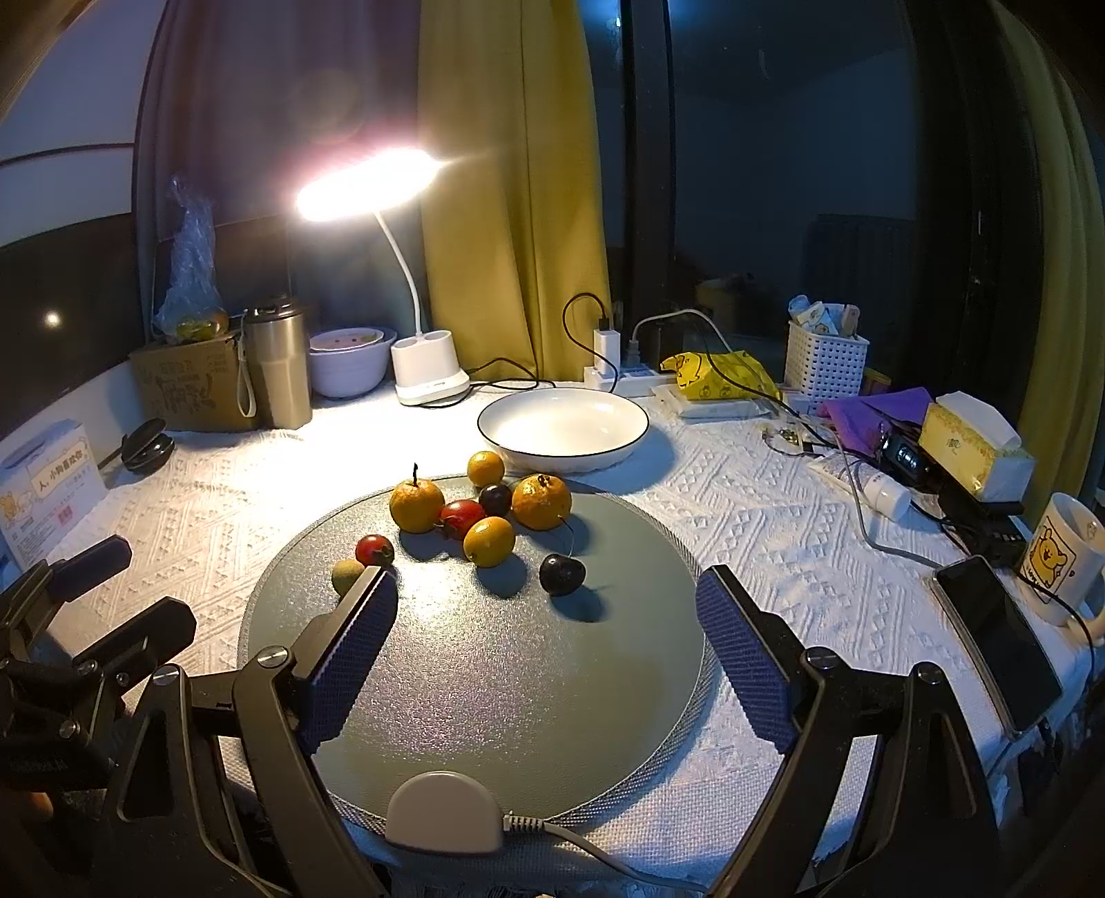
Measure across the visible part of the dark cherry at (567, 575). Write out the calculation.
True size ≈ 2.9 cm
Opposite edges: (539, 575), (585, 575)
Size in pixels = 585 - 539 = 46 px
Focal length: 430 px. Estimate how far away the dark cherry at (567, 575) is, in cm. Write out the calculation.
Depth = focal length · true size / size in pixels = 430 · 2.9 / 46 = 27.1 cm
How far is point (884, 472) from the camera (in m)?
0.336
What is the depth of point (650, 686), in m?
0.197
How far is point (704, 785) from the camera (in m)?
0.145
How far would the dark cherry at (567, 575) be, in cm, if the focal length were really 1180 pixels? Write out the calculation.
Depth = focal length · true size / size in pixels = 1180 · 2.9 / 46 = 74.4 cm
